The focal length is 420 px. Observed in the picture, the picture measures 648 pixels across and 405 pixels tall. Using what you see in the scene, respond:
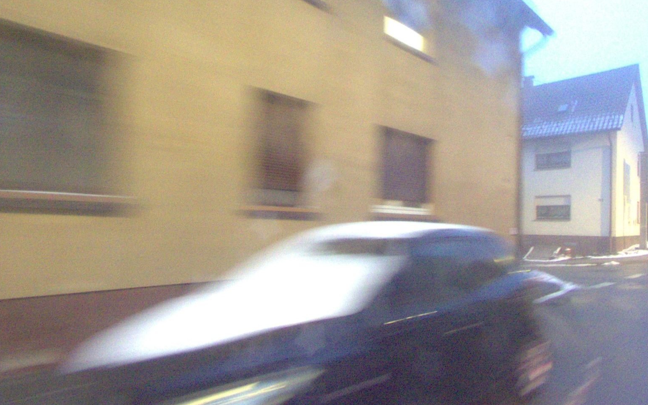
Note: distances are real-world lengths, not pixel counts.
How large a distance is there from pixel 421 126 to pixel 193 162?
14.9ft

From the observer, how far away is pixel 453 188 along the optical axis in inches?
338

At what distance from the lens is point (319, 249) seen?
327 centimetres

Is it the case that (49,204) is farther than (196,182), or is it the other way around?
(196,182)

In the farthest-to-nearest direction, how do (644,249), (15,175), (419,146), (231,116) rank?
1. (644,249)
2. (419,146)
3. (231,116)
4. (15,175)

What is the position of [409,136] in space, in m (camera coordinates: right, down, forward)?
(1.61, -1.19, 7.85)

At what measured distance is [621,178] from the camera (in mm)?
20282

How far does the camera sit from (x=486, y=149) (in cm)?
953

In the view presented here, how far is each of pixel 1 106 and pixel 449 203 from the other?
7.15 m

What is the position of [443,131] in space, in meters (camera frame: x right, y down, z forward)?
(2.39, -1.36, 8.32)

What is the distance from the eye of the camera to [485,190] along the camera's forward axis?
31.1 feet

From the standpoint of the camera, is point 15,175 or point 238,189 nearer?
point 15,175

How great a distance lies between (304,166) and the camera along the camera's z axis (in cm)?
615

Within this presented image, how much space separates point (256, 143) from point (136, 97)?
1.57 m

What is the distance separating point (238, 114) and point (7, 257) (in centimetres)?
276

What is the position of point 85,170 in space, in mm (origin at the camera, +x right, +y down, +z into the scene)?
(-2422, -311, 4389)

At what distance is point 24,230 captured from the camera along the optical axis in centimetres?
386

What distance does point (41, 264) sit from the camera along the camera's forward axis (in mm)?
3909

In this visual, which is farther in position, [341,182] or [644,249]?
[644,249]

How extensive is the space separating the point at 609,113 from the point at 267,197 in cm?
2190

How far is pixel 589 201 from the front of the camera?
68.9ft

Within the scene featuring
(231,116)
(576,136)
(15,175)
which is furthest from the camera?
(576,136)

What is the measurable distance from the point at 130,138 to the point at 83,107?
0.51 m
